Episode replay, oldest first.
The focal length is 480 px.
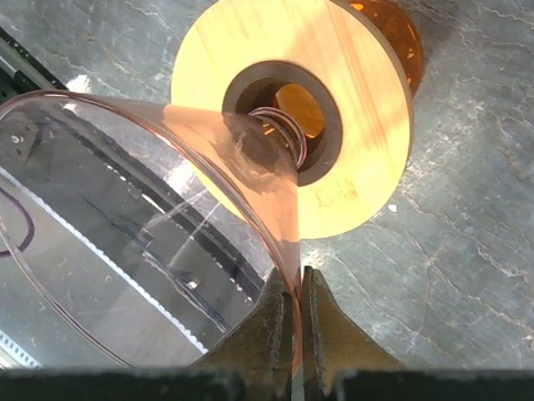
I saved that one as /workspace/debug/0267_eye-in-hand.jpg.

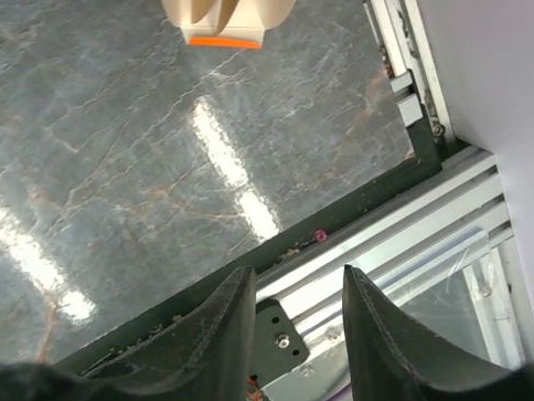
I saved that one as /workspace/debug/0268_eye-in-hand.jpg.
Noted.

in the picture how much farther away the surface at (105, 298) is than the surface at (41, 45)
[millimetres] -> 63
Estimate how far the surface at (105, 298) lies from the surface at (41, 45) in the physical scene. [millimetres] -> 168
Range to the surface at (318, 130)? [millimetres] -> 337
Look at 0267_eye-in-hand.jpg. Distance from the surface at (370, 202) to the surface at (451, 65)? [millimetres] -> 146
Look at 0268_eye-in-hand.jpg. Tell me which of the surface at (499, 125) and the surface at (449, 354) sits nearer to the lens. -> surface at (449, 354)
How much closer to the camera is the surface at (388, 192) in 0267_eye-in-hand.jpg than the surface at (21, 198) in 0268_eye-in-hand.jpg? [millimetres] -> 91
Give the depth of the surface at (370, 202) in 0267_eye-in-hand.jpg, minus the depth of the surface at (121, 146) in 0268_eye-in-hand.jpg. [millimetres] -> -88
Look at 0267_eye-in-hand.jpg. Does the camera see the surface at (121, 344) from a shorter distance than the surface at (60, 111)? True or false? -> False.
